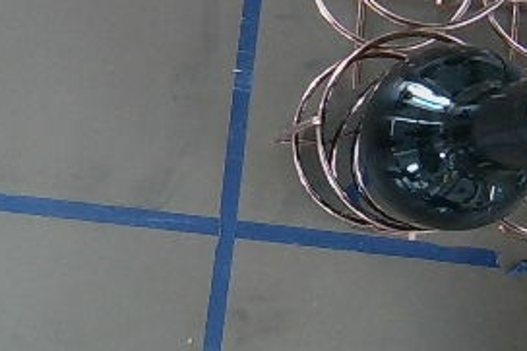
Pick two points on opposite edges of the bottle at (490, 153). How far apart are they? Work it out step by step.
Actual span ≈ 6.2 cm
Edges: (480, 226), (504, 61)
Span in the image = sqrt((504 - 480)^2 + (226 - 61)^2) = 167 px
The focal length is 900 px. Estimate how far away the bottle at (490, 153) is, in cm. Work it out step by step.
Distance from the camera = focal length * actual span / span in the image = 900 * 6.2 / 167 = 33.4 cm
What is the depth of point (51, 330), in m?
0.491
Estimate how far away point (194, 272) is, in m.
0.495
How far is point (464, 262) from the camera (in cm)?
50.2
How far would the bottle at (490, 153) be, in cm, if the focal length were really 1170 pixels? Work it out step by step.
Distance from the camera = focal length * actual span / span in the image = 1170 * 6.2 / 167 = 43.4 cm
